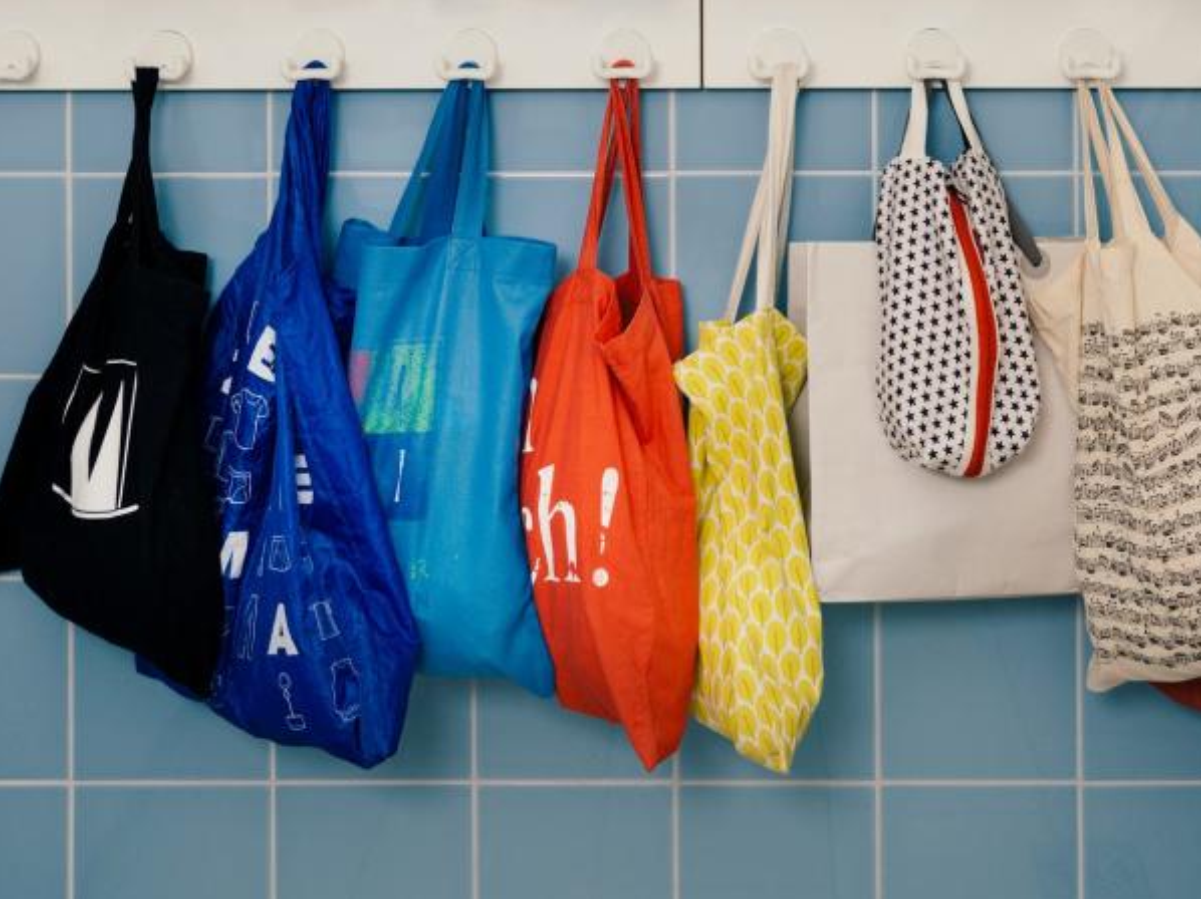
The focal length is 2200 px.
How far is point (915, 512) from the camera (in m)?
1.816
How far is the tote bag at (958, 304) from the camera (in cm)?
177.0
